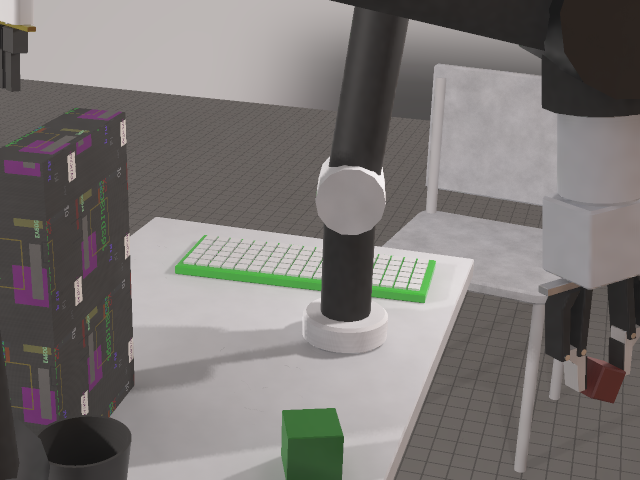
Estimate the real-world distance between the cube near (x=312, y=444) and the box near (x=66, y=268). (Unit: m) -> 0.29 metres
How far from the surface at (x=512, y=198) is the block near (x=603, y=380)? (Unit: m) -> 1.92 metres
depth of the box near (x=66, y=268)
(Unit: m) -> 0.97 metres
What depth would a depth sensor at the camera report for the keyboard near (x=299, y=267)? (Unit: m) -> 1.48 metres
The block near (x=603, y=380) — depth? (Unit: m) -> 0.77 metres
